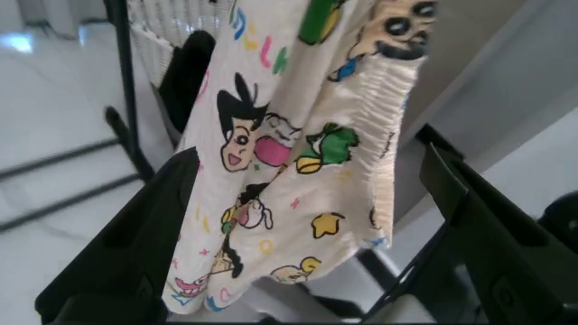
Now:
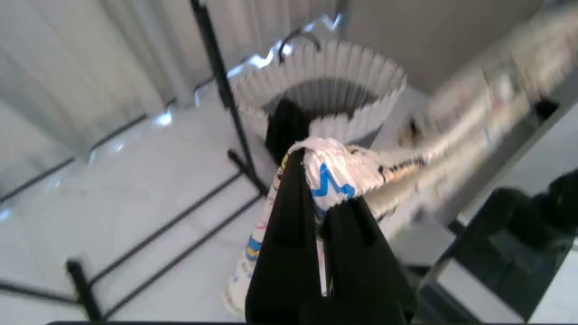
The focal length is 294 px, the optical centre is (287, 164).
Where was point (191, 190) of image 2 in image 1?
[25, 146]
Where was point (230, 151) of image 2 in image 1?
[110, 109]
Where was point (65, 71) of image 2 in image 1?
out of view
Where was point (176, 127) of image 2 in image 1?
[35, 59]
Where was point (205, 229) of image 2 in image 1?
[28, 207]
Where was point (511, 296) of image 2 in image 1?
out of view
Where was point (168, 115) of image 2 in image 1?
[28, 38]
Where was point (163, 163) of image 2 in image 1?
out of view
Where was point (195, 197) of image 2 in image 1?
[29, 157]
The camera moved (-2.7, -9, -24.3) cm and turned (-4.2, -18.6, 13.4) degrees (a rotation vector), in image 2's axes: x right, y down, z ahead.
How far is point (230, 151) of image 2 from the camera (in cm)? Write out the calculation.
Same point in image 1: (110, 109)
Lens distortion: small
Without the rotation = (110, 109) rotated by (4.2, 18.6, -13.4) degrees = (211, 122)
Disparity in y = 122 - 151 = -29 px
Pixels from centre = 122 - 164 = -42 px
Depth = (focal length · move down - pixels from centre · move ahead) / disparity = (294 · (-9) - (-42) · (-24.3)) / (-29) = (-2646 - 1020.6) / (-29) = -3666.6 / (-29) = 126.4 cm
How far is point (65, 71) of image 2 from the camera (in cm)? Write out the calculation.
Same point in image 1: out of view, so can't triangulate
Depth by eye ≈ 114.7 cm
